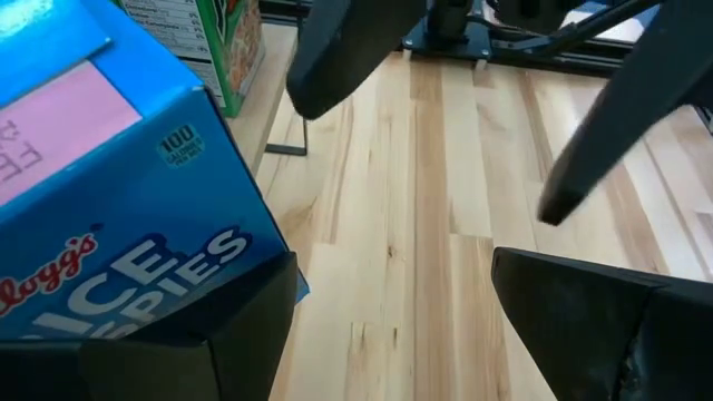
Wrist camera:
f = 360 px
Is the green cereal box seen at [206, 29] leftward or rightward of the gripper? Left
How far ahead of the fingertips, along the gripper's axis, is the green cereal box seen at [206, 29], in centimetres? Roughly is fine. 9 centimetres
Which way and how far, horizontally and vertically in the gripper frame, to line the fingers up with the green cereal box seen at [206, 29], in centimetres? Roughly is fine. Left: 8 centimetres and up: 8 centimetres
